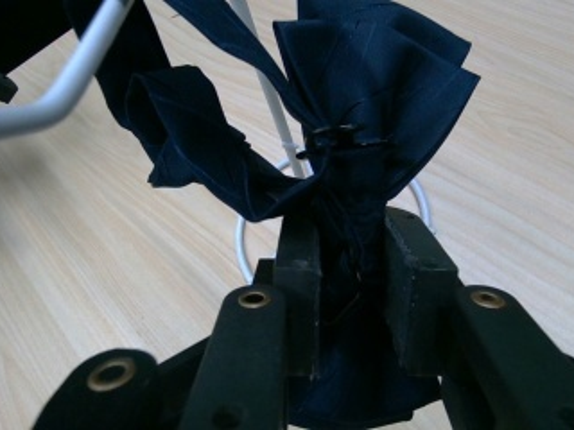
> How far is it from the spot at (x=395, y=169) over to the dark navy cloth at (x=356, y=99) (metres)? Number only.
0.019
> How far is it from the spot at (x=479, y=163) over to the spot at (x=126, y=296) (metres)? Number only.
0.268
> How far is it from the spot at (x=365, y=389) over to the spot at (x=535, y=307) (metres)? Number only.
0.181
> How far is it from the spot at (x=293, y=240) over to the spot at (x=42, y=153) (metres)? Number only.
0.385
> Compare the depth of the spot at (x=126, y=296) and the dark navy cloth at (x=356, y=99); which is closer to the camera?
dark navy cloth at (x=356, y=99)
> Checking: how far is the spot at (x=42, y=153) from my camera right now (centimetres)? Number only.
38.5
